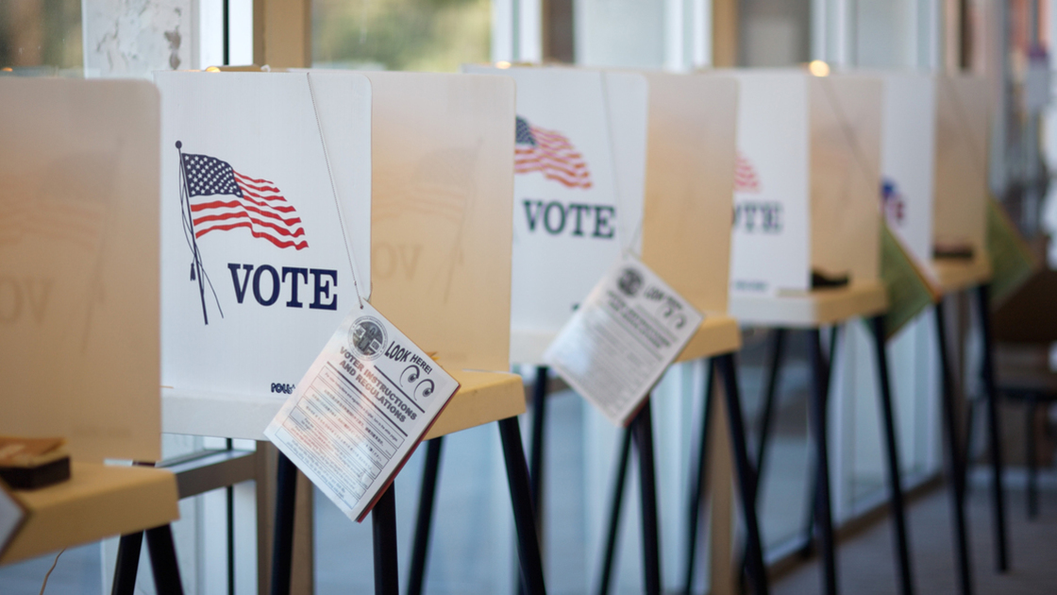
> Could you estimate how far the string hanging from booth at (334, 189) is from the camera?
Approx. 282.6 centimetres
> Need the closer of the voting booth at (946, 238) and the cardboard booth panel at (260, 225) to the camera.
The cardboard booth panel
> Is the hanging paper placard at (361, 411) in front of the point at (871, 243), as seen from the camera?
Yes
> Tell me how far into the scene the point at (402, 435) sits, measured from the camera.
Approx. 270.6 centimetres
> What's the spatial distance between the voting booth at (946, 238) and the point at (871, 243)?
Approx. 88.3 centimetres
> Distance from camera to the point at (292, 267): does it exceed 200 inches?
No
